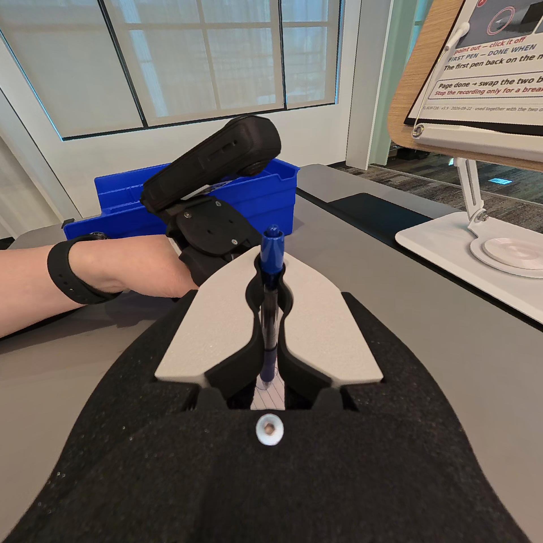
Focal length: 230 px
**What's the z-distance of the point at column 478, row 426 from the camera? Spell it out.**
Fifteen centimetres.

**Looking at this photo, what's the depth of the point at column 471, row 290? Spell it out.**
Twenty-five centimetres.

**Which would the camera see as farther away: the point at column 538, row 206 or the point at column 474, row 224?**
The point at column 538, row 206.

**From the camera, how far is the point at column 143, row 140? Spell it out.**
Two hundred twenty-six centimetres.

**What's the range from the camera to the point at column 191, row 314? Spell it out.**
Eight centimetres.

**Camera distance of the point at column 25, row 445? Spell it out.**
Seventeen centimetres.

**Say how far the point at column 143, row 140 is from the point at column 538, row 206. Spell it out.**
Three hundred fifty-six centimetres.

